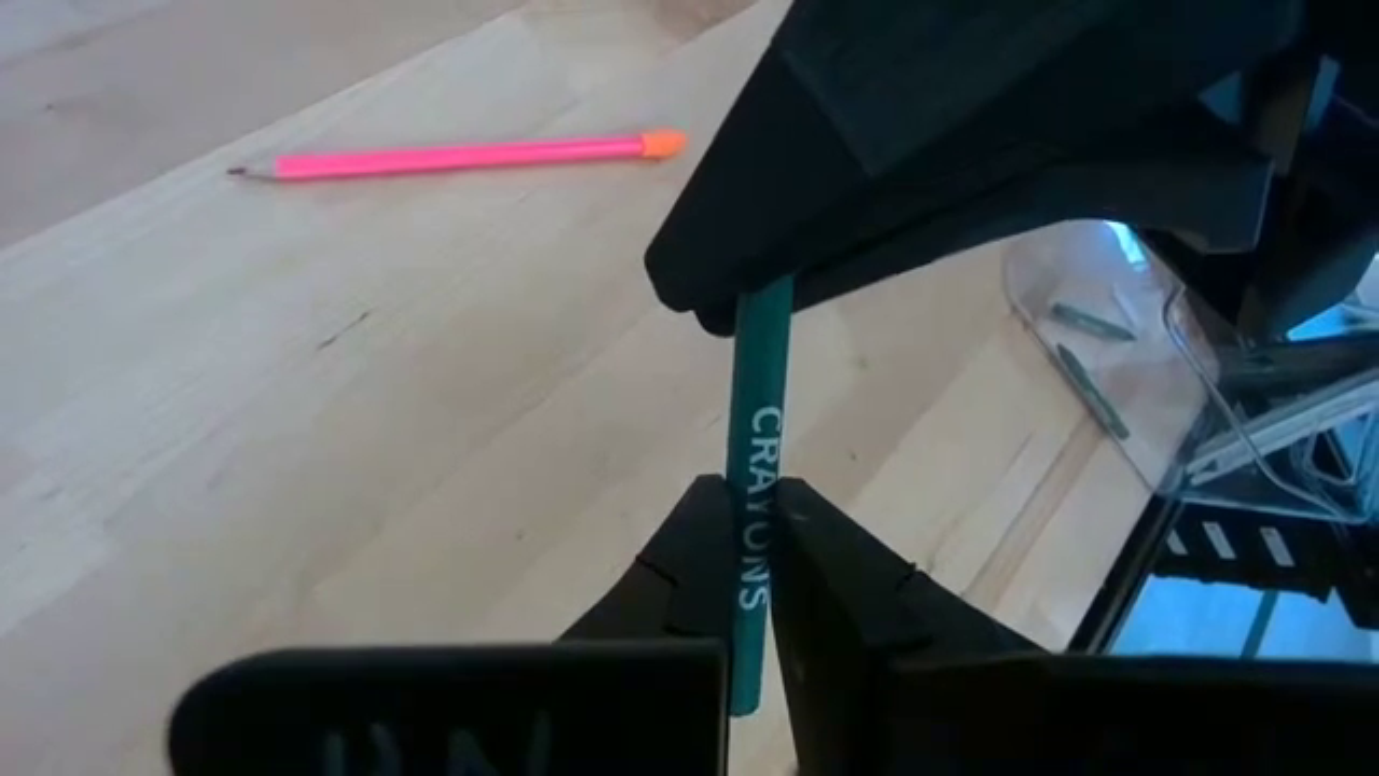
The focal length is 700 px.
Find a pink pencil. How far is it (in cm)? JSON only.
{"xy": [658, 143], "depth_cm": 32.9}
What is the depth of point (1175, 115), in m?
0.09
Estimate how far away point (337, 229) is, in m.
0.26
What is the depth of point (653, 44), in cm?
33.8
